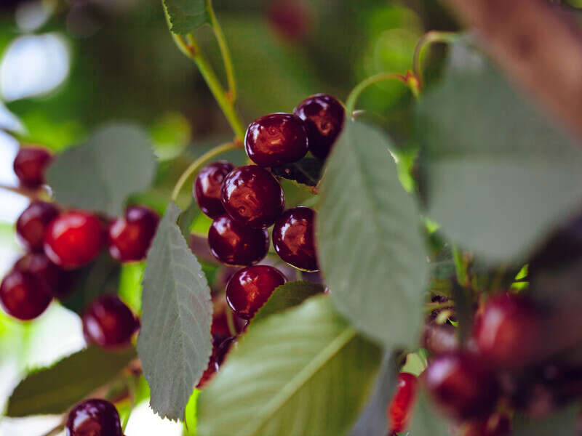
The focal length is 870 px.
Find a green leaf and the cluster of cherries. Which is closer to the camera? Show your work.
Green leaf: pixel (370, 237), depth ≈ 21.8 cm
Cluster of cherries: pixel (260, 212), depth ≈ 27.7 cm
Depths: 21.8 < 27.7
Closer to the camera: green leaf
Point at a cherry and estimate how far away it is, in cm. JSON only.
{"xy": [462, 384], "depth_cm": 20.7}
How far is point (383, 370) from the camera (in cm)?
23.5
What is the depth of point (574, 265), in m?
0.205
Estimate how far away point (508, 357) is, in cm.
20.6
